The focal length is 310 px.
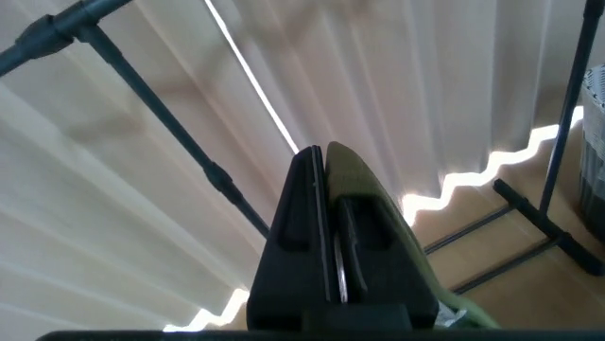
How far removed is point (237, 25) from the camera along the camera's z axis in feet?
1.94

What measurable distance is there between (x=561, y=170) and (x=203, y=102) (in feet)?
3.99

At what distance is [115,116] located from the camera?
0.67 m

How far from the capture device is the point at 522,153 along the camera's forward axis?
117.5 centimetres

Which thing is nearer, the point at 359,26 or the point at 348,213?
the point at 348,213

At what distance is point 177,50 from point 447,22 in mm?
632

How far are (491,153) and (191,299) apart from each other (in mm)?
1254

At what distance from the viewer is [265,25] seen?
2.081ft

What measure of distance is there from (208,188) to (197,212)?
0.09 metres

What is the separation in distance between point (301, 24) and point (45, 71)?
493 mm

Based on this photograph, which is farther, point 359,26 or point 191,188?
point 191,188

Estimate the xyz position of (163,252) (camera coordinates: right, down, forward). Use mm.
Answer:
(-434, 267, 998)

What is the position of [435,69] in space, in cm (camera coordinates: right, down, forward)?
(36.8, -26.7, 82.7)

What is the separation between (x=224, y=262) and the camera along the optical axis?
3.598 feet

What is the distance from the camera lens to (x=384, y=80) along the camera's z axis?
2.674ft

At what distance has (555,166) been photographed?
32.04 inches

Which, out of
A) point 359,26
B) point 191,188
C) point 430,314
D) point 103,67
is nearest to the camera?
point 430,314

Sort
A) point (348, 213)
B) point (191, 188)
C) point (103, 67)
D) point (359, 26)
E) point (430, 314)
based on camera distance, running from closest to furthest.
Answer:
point (430, 314) < point (348, 213) < point (103, 67) < point (359, 26) < point (191, 188)

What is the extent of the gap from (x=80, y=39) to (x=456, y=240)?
3.821 feet

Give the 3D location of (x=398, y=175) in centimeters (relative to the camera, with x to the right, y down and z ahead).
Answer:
(35.4, 2.2, 109.5)

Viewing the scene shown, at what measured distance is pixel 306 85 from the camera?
2.511 feet

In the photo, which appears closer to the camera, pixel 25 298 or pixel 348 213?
pixel 348 213

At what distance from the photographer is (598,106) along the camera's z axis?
71.6 cm
